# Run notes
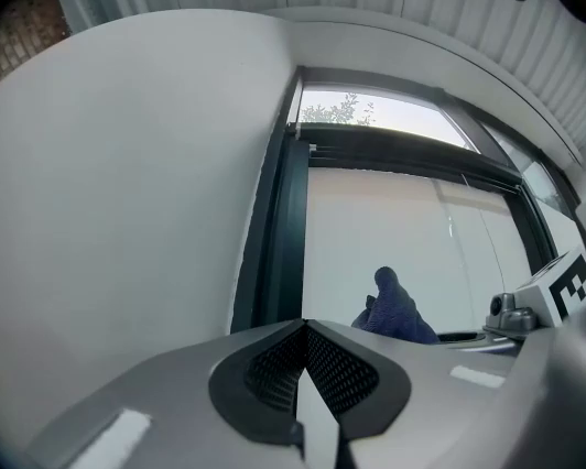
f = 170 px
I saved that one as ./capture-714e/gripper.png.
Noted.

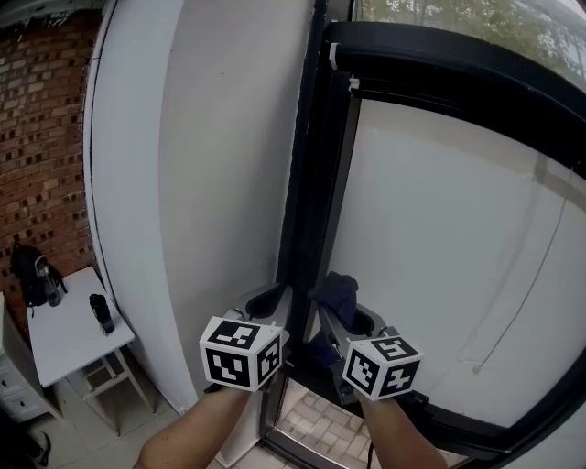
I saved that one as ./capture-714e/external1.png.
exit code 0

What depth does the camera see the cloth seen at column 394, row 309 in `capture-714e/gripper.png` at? The depth is 10.2 cm.
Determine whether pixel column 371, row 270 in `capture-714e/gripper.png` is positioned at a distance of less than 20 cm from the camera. No.
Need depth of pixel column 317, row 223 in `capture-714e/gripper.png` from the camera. That's 37.4 cm.
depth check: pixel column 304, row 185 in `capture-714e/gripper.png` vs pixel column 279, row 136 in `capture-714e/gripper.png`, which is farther It's pixel column 279, row 136 in `capture-714e/gripper.png`.
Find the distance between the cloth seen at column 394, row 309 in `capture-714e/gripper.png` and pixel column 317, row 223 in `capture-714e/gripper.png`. Close to 28.4 cm.
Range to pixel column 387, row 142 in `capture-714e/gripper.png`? Its depth is about 35.6 cm.
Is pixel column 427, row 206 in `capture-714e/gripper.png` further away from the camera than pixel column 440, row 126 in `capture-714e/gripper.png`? No.
